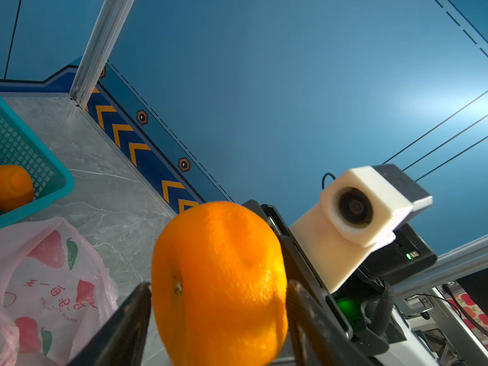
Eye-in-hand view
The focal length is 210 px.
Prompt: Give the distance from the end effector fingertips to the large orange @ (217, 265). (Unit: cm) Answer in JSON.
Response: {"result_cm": 2.0}

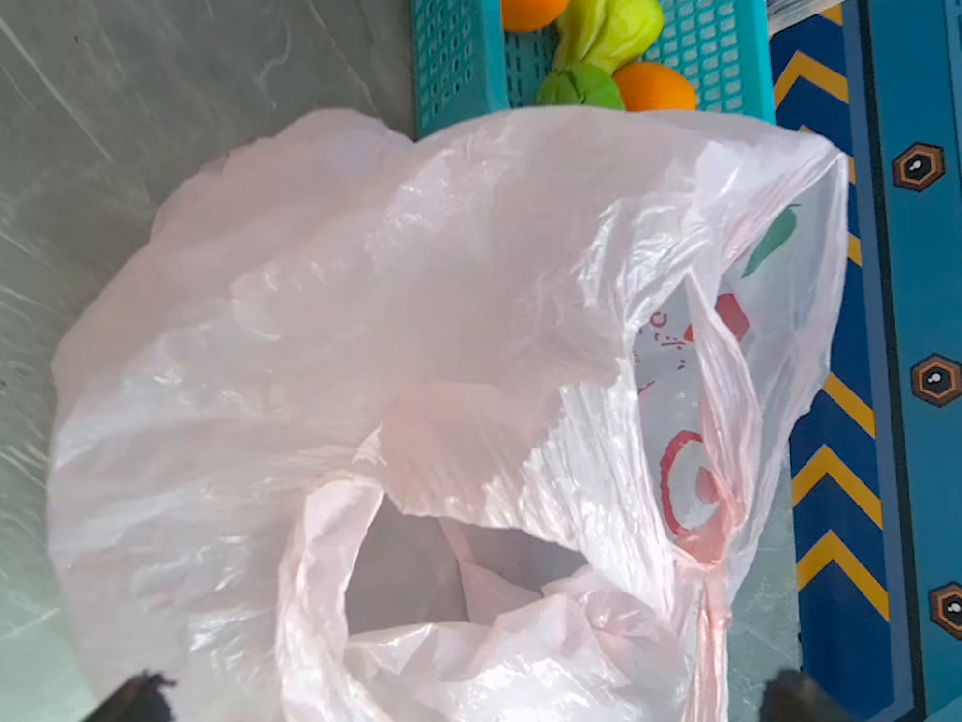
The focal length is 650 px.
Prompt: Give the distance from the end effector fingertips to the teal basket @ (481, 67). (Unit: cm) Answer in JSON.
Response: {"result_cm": 25.2}

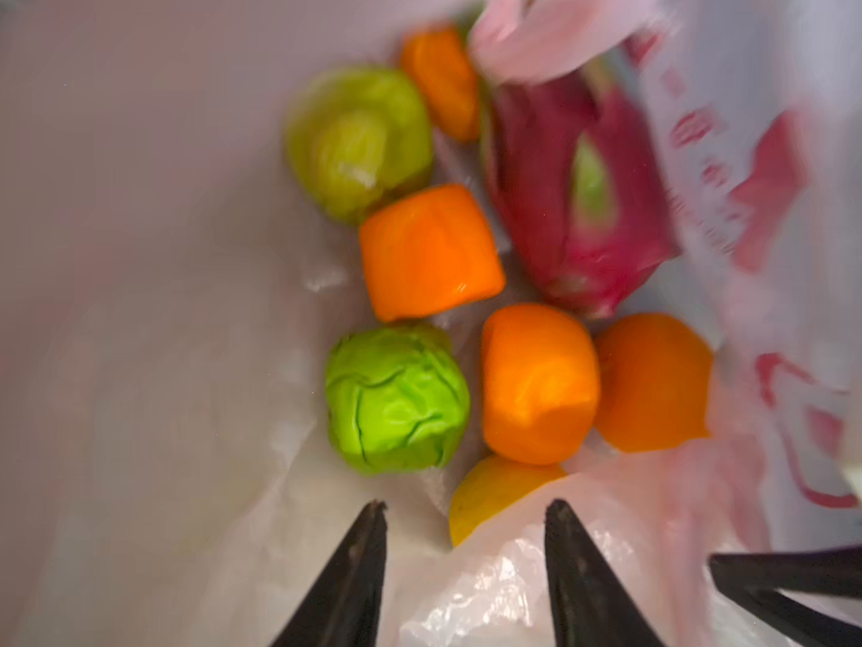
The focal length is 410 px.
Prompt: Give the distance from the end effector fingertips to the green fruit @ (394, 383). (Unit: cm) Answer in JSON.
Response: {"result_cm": 9.0}

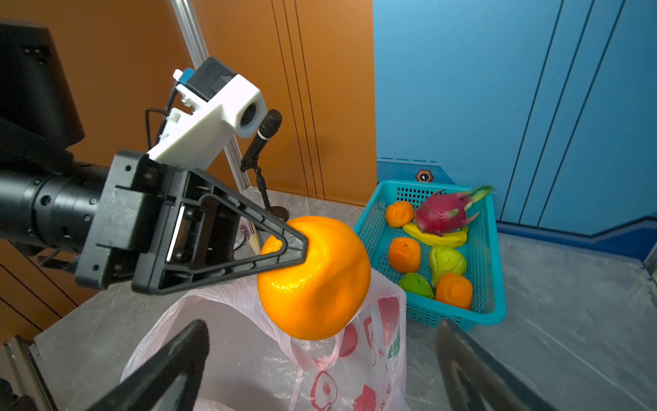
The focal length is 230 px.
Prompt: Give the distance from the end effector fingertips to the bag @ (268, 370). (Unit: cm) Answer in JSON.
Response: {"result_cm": 39.2}

